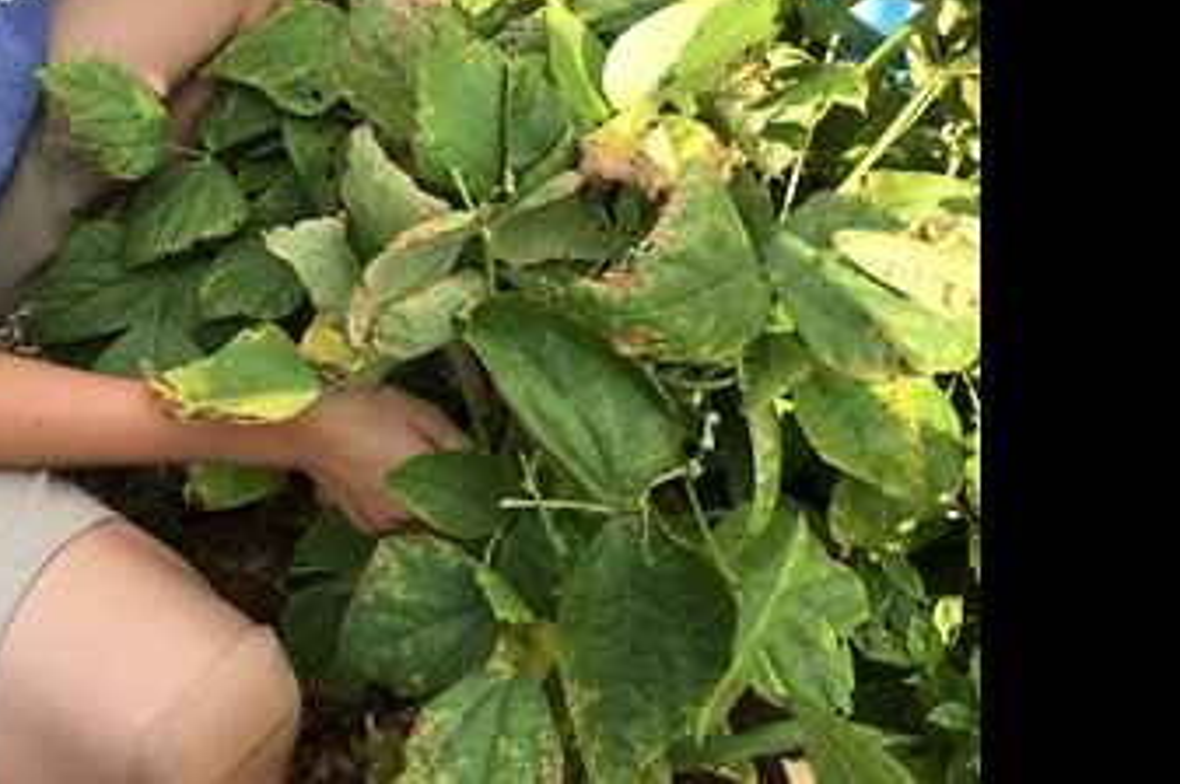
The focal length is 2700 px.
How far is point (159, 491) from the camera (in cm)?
194.9
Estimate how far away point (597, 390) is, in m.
1.346
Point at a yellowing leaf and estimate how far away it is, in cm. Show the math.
Position in the image: (243, 379)
Edges: (155, 393), (313, 372)
Apparent span = √((313 − 155)² + (393 − 372)²) = 159 px
Actual span ≈ 8.5 cm
Depth = focal length × actual span / apparent span = 2700 × 8.5 / 159 = 144.3 cm
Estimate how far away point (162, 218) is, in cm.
166.1
